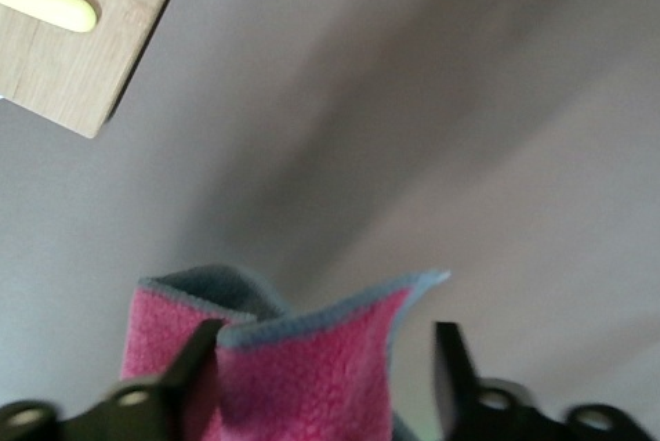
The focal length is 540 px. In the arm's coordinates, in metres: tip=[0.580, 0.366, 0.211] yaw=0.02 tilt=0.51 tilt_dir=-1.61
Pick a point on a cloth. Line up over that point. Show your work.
Cloth: pixel (296, 401)
Spot straight below the gripper: (332, 347)
Gap right in the image ≈ -0.008 m
Gap up in the image ≈ 0.008 m (measured in the arm's xy plane; from this camera angle, the point appears below the landing spot)
Image right, in the arm's axes = (cos(yaw), sin(yaw)) = (cos(0.02), sin(0.02)) = (1.000, 0.020)
Image up, in the arm's axes = (-sin(yaw), cos(yaw)) = (-0.020, 1.000)
Move = gap right · image right + gap up · image up = -0.008 · (1.000, 0.020) + 0.008 · (-0.020, 1.000) = (-0.008, 0.008) m
Goal = tip + move = (0.580, 0.366) + (-0.008, 0.008) = (0.572, 0.374) m
Distance to move = √((-0.008)² + 0.008²) = 0.011 m
Lined up already (within 0.02 m)? 0.011 < 0.02, so yes
